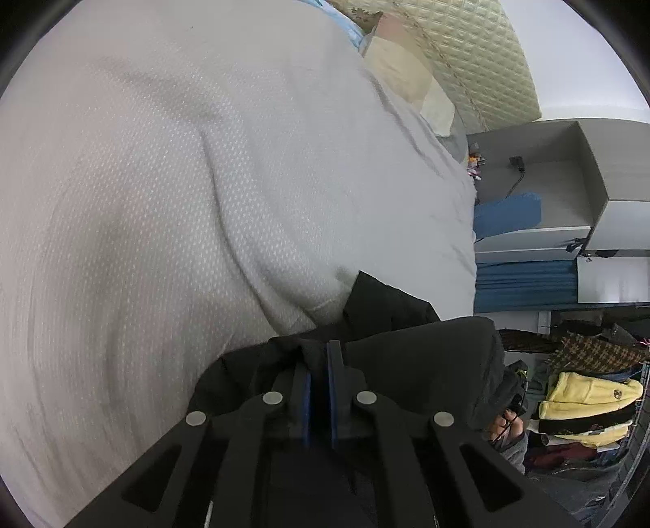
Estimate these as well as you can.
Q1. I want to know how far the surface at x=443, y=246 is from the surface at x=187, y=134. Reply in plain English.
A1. The real-world distance between the surface at x=443, y=246 and the surface at x=187, y=134 is approximately 62.0 cm.

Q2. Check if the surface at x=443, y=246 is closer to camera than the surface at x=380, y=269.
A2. No

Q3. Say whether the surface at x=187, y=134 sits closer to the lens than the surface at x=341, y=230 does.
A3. Yes

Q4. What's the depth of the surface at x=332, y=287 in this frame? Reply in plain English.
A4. The surface at x=332, y=287 sits 31.0 cm from the camera.

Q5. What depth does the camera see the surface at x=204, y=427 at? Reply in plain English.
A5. The camera sees the surface at x=204, y=427 at a depth of 5.7 cm.

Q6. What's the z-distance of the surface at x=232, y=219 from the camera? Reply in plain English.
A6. From where the picture was taken, the surface at x=232, y=219 is about 22.2 cm away.

